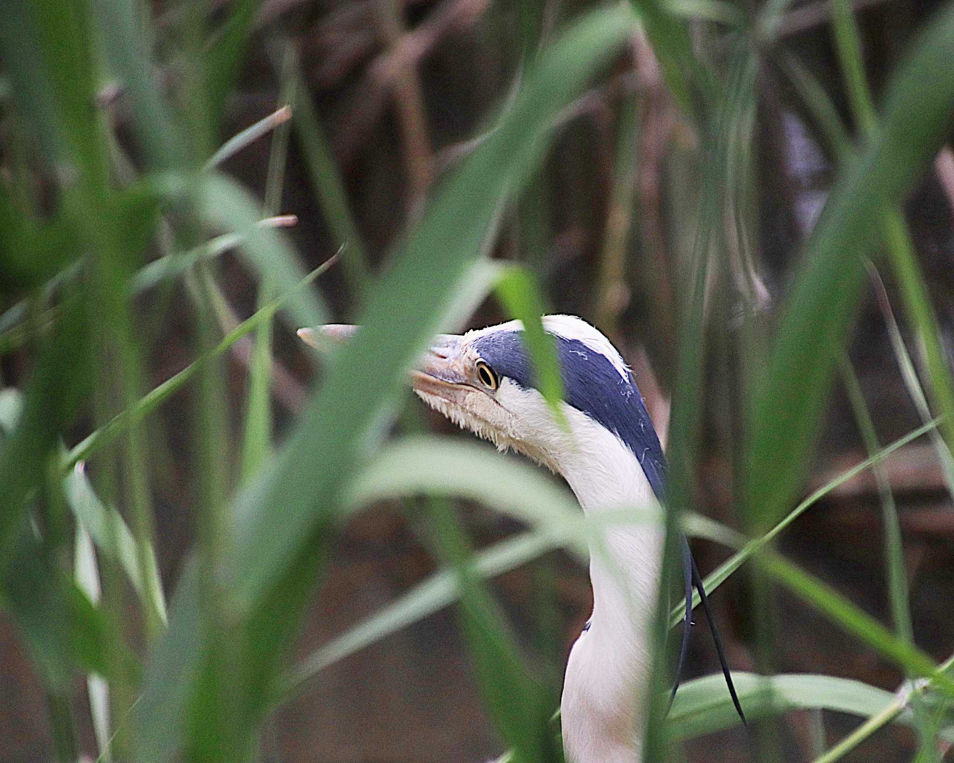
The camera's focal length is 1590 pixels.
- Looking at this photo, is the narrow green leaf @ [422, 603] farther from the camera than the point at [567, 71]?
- yes
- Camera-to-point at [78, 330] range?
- 65.2 centimeters
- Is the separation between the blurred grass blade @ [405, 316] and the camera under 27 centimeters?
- no
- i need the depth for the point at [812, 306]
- 62.2 centimeters
